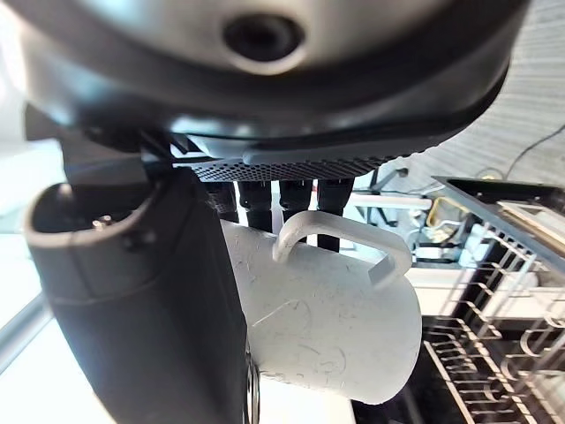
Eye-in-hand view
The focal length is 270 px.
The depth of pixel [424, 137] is 63 mm.
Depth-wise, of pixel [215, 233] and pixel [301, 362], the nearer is pixel [215, 233].
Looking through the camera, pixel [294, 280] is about 116 mm away.
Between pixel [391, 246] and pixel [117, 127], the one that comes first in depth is pixel [117, 127].
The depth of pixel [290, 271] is 117 mm.
